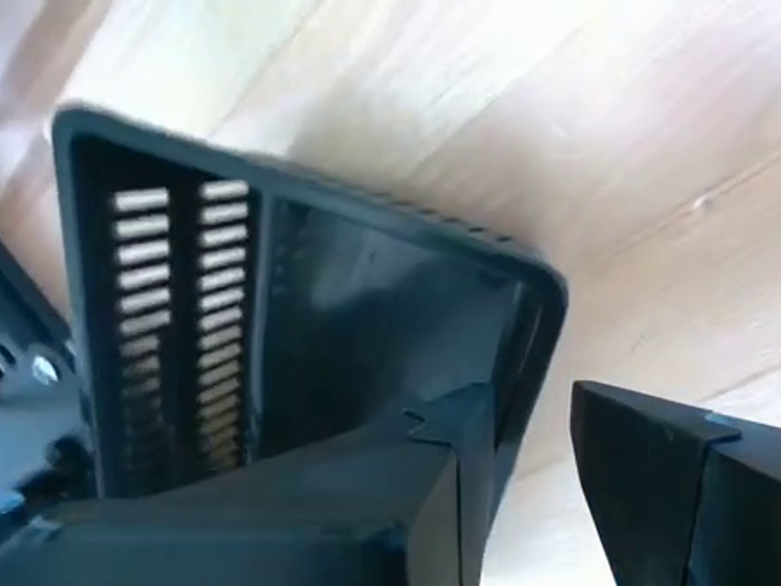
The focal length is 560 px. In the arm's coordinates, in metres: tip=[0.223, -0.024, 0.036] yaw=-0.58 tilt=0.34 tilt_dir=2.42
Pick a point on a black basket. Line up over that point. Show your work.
Black basket: pixel (291, 305)
Where the gripper would land: (577, 324)
Gap right in the picture ≈ -0.104 m
Gap up in the picture ≈ -0.005 m, after correcting for the viewing angle (in raw pixels, the point is above the landing spot)
Picture right, in the arm's axes = (cos(yaw), sin(yaw)) = (cos(-0.58), sin(-0.58)) = (0.836, -0.548)
Picture up, in the arm's axes = (-sin(yaw), cos(yaw)) = (0.548, 0.836)
Move = gap right × picture right + gap up × picture up = -0.104 × (0.836, -0.548) + (-0.005) × (0.548, 0.836) = (-0.090, 0.053) m
New position = tip + move = (0.223, -0.024) + (-0.090, 0.053) = (0.133, 0.029) m
Length of the move = √((-0.090)² + 0.053²) = 0.104 m
Lined up before moving (within 0.02 m)? 0.104 ≥ 0.02, so no
